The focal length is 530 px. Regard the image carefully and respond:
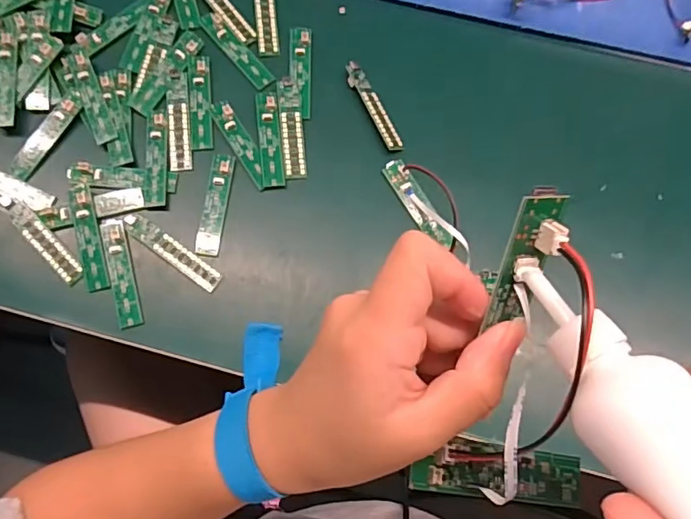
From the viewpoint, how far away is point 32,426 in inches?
40.93

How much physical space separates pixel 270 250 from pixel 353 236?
0.066 metres

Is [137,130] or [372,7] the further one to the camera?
[372,7]

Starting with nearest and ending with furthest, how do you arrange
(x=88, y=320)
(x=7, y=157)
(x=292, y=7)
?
(x=88, y=320) → (x=7, y=157) → (x=292, y=7)

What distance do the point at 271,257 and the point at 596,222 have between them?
263 millimetres

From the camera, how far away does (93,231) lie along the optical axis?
1.335 feet

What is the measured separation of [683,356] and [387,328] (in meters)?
0.336

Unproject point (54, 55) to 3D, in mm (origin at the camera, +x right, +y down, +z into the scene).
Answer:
(-239, -165, 447)

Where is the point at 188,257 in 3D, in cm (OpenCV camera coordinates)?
(-12.0, -0.1, 40.4)

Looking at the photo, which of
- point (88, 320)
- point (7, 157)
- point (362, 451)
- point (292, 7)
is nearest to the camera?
point (362, 451)

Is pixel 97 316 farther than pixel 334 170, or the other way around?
pixel 334 170

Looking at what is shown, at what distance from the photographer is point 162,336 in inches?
15.38

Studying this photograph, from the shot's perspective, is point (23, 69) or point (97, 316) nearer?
point (97, 316)

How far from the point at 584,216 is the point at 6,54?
0.486 m

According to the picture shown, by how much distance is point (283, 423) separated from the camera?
0.206m

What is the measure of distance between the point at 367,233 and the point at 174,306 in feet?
0.513

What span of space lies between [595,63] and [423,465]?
39.7cm

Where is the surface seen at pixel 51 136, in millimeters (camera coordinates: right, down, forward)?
(-237, -97, 432)

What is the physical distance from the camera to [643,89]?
0.447m

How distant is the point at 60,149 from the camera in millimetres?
431

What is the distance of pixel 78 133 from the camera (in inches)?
17.10

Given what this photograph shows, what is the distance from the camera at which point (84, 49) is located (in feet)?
1.483

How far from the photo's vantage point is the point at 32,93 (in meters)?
0.441
